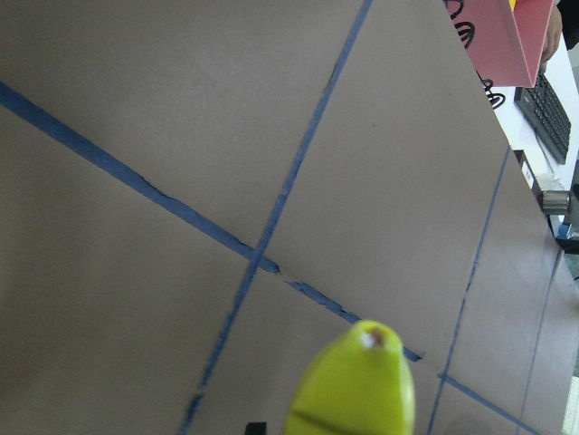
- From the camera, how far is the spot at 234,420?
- 13.0 inches.
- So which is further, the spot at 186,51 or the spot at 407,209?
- The spot at 407,209.
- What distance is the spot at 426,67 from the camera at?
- 19.7 inches.
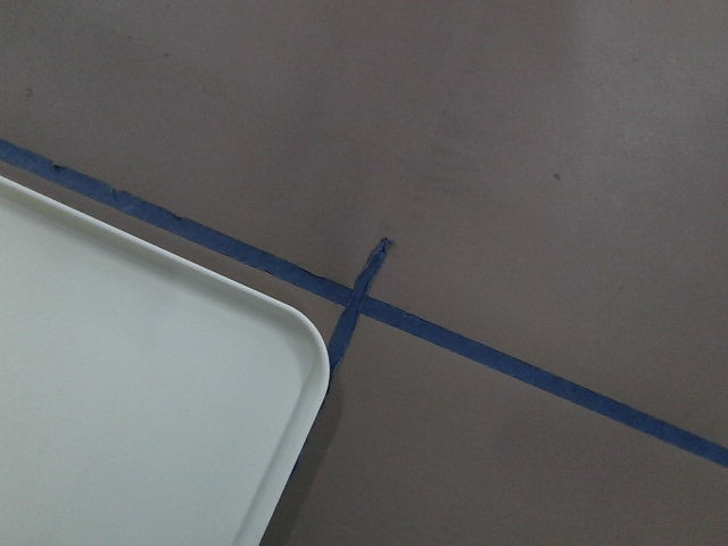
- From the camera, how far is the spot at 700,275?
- 11.9 inches.
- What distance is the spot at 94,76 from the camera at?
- 10.8 inches.
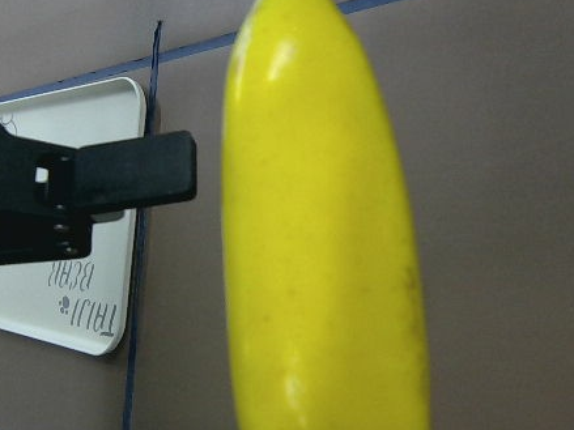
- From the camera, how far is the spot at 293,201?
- 4.5 inches.
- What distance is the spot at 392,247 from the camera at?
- 4.6 inches.
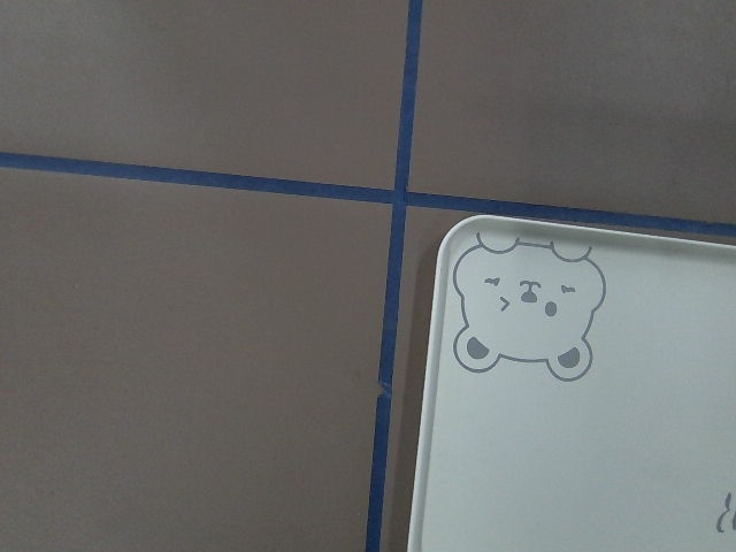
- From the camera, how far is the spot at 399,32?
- 15.2 inches.
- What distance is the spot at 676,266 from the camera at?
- 15.6 inches.
